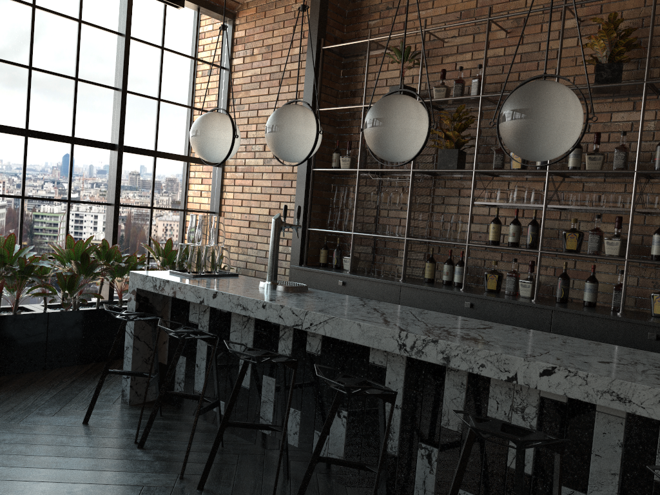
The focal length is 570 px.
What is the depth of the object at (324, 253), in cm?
558.2
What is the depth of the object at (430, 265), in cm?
482.0
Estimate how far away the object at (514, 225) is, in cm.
438.1
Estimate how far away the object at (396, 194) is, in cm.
494.8
